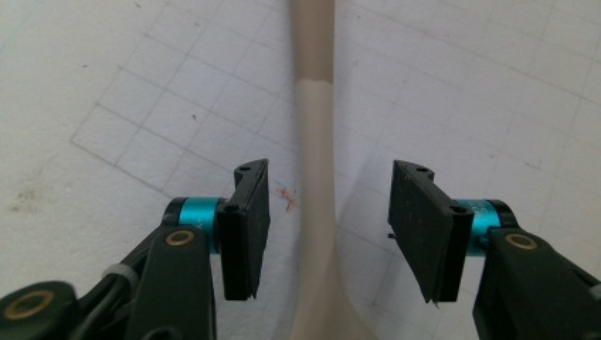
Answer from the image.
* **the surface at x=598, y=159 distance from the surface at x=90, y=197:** 213 mm
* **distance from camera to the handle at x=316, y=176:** 127 mm
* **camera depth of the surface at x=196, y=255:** 61 mm
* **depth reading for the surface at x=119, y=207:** 125 mm
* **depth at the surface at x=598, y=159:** 128 mm
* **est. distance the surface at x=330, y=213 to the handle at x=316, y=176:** 16 mm
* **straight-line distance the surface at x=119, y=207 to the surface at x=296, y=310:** 83 mm
